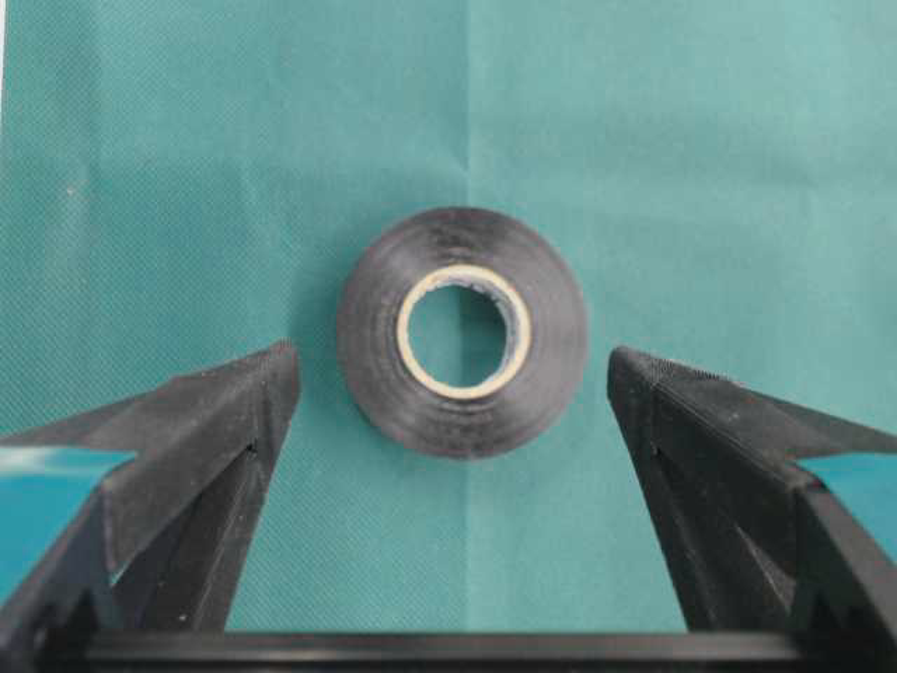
(1) Does the black tape measure less than 10 cm from side to side? Return JSON.
Solution: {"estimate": true}
(2) What's the depth of the black tape in this frame, in cm? Return JSON.
Solution: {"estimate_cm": 24.5}
